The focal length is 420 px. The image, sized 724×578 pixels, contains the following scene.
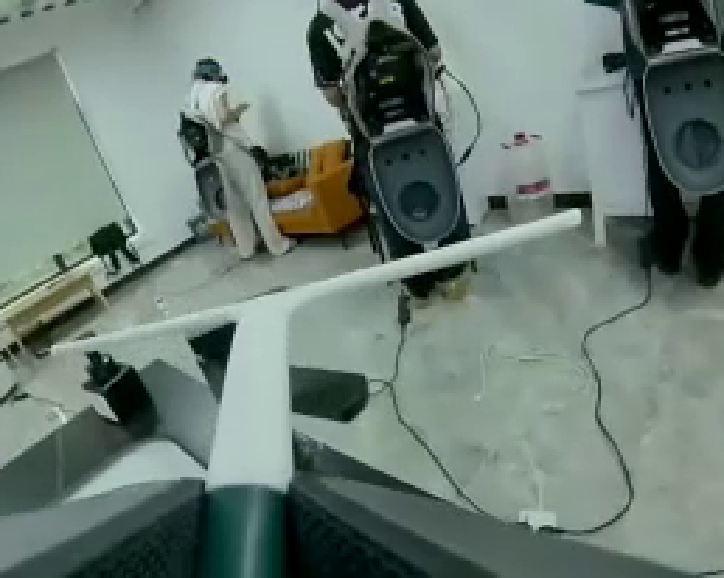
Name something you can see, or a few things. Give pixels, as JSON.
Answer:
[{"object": "long white blade", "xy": [340, 284]}]

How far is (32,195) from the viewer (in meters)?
3.352

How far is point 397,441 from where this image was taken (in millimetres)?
1442

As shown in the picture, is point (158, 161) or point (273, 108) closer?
point (273, 108)

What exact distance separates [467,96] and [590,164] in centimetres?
99.5

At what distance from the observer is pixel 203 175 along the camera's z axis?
306.5 cm

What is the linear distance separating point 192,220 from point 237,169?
1.799 m

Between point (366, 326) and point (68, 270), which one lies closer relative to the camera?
point (366, 326)

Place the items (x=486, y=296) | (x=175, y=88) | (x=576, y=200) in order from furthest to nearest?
(x=175, y=88) → (x=576, y=200) → (x=486, y=296)

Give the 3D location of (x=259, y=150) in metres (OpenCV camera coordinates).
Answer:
(-0.923, -1.312, 3.779)

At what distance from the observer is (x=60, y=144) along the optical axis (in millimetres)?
3491

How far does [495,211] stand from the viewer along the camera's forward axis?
2919mm

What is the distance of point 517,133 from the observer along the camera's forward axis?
2616 millimetres

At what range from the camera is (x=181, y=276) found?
375.9 cm

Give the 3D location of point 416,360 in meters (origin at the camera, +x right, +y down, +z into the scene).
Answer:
(0.231, 0.297, 1.807)

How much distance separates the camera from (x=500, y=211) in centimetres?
288.9

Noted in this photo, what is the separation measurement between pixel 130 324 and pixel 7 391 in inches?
44.23

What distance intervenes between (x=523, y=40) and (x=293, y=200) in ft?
6.364
